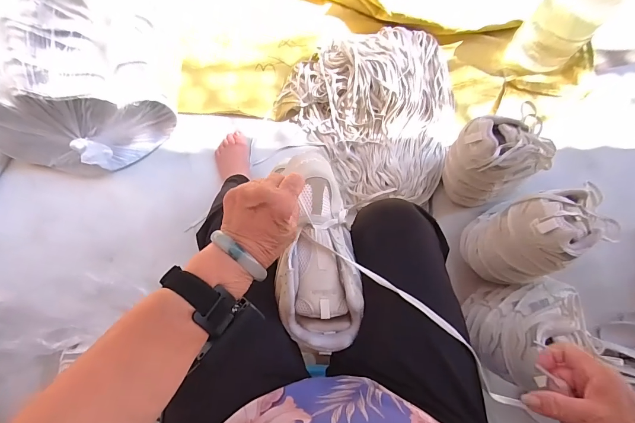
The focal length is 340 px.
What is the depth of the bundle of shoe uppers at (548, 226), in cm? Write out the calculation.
Endpoints: (460, 253), (602, 198)
True size ≈ 29.3 cm
Apparent size = √((602 − 460)² + (253 − 198)²) = 152 px
Distance from the camera = focal length × true size / apparent size = 340 × 29.3 / 152 = 65.5 cm
